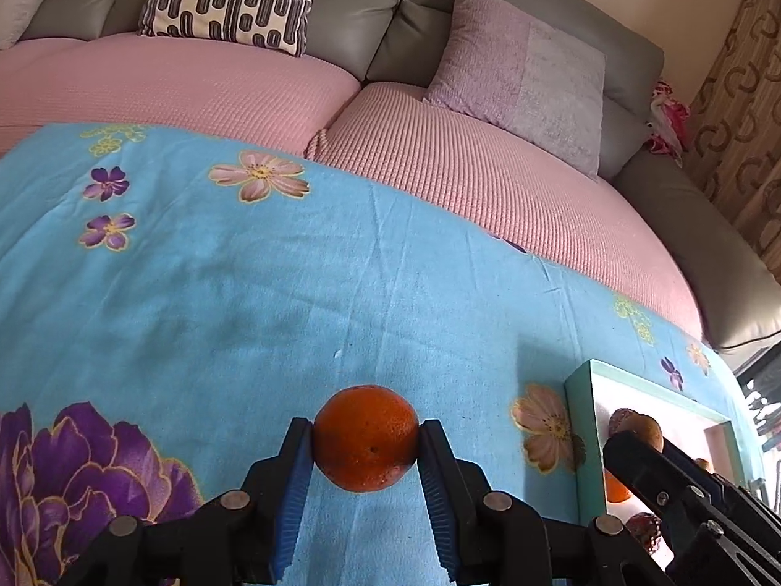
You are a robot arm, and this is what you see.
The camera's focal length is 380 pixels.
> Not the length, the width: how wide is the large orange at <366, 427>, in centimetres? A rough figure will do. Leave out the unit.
3
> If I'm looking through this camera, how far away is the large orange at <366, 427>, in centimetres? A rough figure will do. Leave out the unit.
11
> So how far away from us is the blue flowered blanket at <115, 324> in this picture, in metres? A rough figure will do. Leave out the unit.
0.18
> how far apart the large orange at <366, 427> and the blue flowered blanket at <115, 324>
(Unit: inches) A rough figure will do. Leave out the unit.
6
